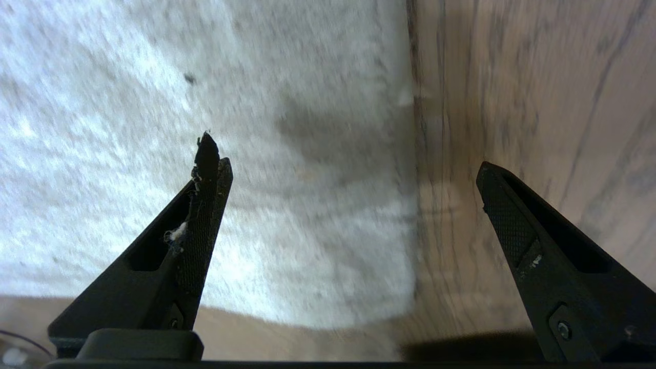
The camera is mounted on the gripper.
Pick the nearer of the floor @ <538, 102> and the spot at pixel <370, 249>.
the floor @ <538, 102>
